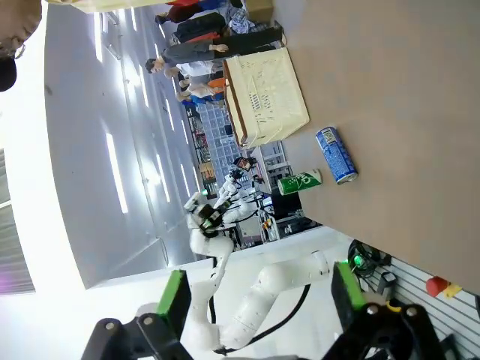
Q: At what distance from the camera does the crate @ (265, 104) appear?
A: Approx. 74.3 cm.
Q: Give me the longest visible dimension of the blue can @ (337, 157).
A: Approx. 13.0 cm.
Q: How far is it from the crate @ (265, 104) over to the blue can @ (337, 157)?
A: Approx. 28.6 cm.
